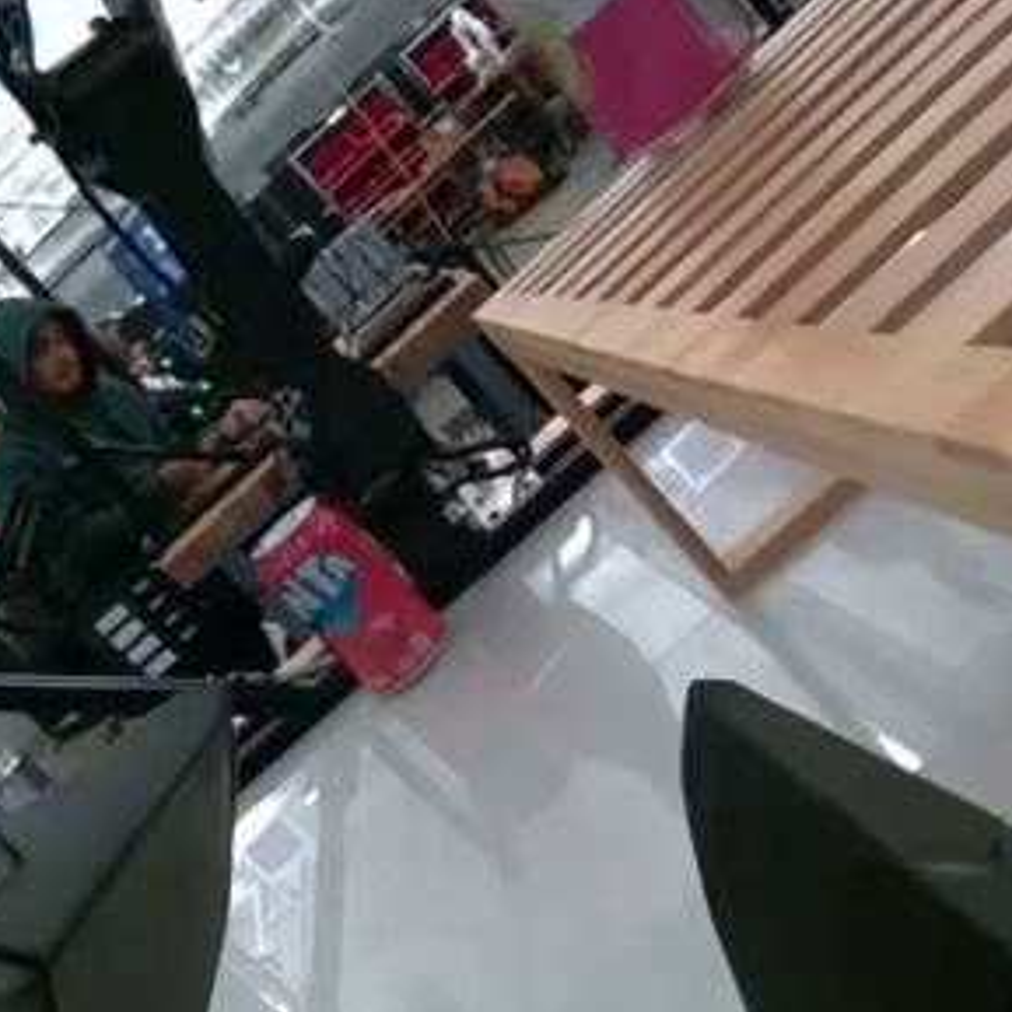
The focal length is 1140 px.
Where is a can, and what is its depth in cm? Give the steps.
Pixel: (327, 572)
Opposite edges: (317, 629), (391, 555)
Size in the image = √((391 - 317)² + (629 - 555)²) = 105 px
Physical size ≈ 6.6 cm
Distance from the camera = focal length × physical size / size in the image = 1140 × 6.6 / 105 = 71.7 cm
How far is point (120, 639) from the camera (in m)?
2.316
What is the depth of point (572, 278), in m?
0.387
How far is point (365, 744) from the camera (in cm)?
69.4
